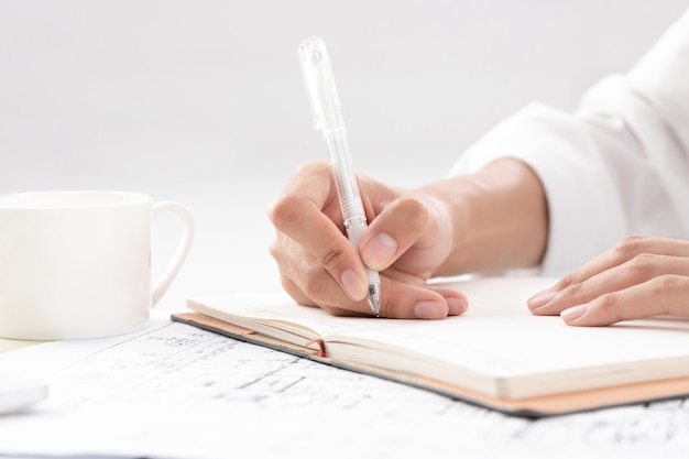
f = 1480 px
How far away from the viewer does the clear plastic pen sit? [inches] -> About 31.0 inches
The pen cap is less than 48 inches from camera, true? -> Yep
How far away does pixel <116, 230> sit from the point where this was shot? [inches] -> About 30.6 inches
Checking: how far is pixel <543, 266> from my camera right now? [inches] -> About 40.3 inches
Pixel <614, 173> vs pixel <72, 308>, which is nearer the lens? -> Pixel <72, 308>
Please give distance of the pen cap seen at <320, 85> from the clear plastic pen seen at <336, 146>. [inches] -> About 1.4 inches
